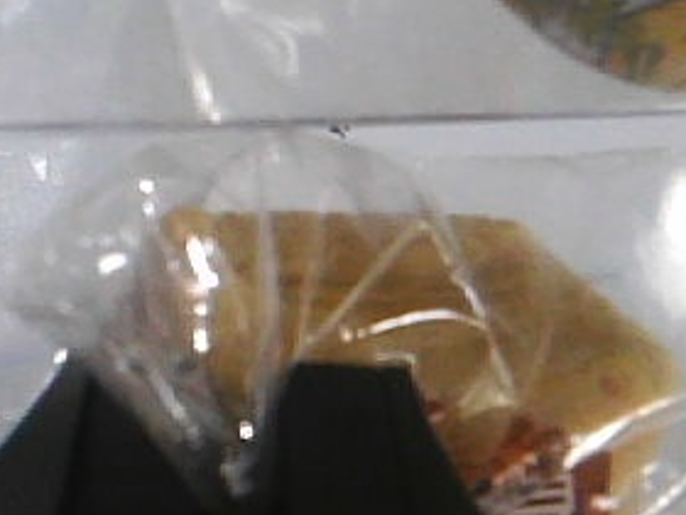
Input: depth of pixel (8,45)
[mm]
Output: approximately 152 mm
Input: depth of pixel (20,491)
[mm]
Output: approximately 88 mm
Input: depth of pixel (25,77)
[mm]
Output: approximately 162 mm
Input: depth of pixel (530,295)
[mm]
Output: approximately 158 mm
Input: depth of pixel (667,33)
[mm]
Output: approximately 143 mm
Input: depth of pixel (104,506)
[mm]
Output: approximately 94 mm
